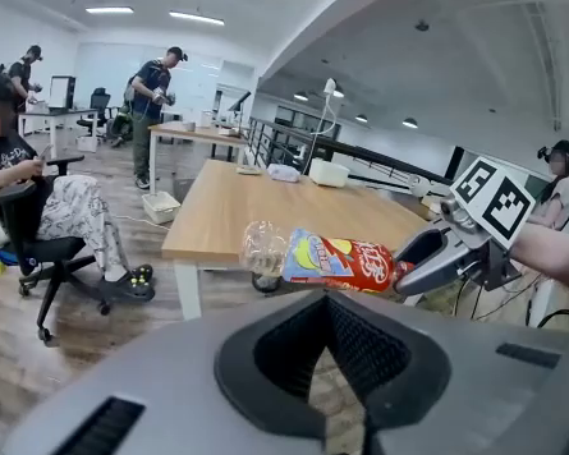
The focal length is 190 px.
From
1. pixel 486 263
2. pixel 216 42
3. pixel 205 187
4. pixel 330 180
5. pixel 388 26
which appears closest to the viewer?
pixel 486 263

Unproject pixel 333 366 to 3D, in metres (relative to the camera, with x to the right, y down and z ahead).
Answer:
(0.220, 0.734, 0.902)

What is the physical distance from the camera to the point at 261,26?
3.25m

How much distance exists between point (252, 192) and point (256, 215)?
0.19m

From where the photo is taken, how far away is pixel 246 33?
3421 millimetres

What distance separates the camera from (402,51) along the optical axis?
224.8 cm

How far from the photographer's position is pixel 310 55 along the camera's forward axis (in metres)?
3.70

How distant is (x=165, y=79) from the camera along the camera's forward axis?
169.5 cm

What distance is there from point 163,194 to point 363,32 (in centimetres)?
405.0

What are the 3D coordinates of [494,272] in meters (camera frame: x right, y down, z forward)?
(0.250, 0.070, 0.154)

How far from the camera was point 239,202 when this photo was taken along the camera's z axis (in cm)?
64.4

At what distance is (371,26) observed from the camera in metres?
1.93

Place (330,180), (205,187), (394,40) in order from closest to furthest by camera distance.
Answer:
(205,187) < (330,180) < (394,40)

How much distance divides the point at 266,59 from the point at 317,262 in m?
5.82

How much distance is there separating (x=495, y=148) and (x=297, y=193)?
6143mm

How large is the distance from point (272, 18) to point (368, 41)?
2.43 m

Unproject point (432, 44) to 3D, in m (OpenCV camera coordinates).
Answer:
(2.321, -2.977, 1.665)

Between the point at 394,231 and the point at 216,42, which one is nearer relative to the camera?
the point at 394,231

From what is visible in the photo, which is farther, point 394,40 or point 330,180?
point 394,40

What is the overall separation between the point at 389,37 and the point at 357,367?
4213 mm

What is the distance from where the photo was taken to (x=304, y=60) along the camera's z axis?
13.239ft

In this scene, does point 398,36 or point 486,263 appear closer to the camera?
point 486,263

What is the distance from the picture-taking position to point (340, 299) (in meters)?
0.10
